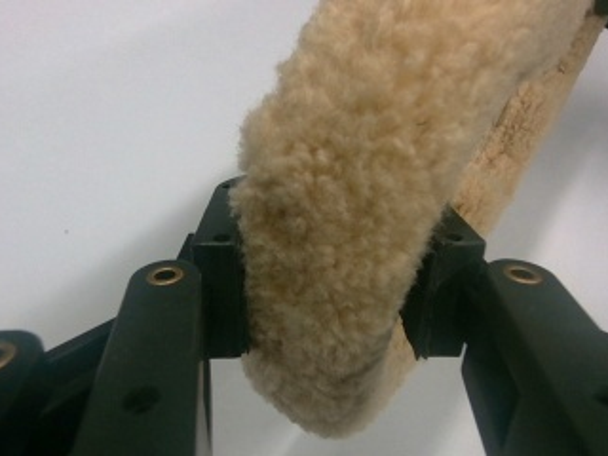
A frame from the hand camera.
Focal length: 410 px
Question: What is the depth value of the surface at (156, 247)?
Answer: 0.190 metres

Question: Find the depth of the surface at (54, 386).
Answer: 0.062 metres

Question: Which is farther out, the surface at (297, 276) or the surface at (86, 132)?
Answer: the surface at (86, 132)

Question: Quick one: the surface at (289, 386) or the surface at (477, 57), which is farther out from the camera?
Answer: the surface at (289, 386)

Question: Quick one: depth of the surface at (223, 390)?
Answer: 0.161 metres

